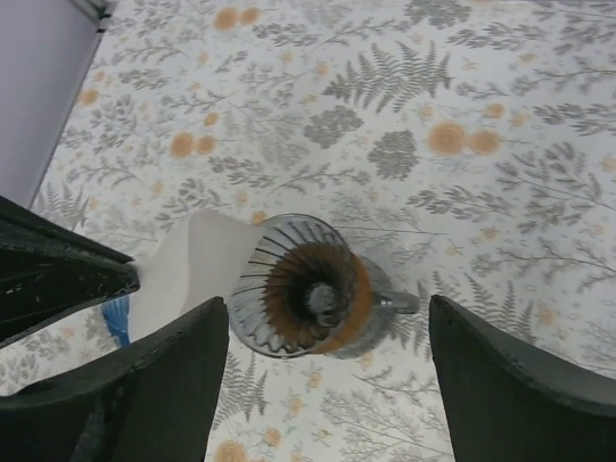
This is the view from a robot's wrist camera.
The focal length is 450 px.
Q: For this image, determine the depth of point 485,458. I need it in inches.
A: 3.6 inches
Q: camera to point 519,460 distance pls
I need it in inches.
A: 3.0 inches
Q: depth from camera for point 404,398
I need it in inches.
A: 17.0 inches
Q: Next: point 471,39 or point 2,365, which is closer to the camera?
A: Point 471,39
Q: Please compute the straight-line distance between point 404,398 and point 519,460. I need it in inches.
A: 15.1 inches
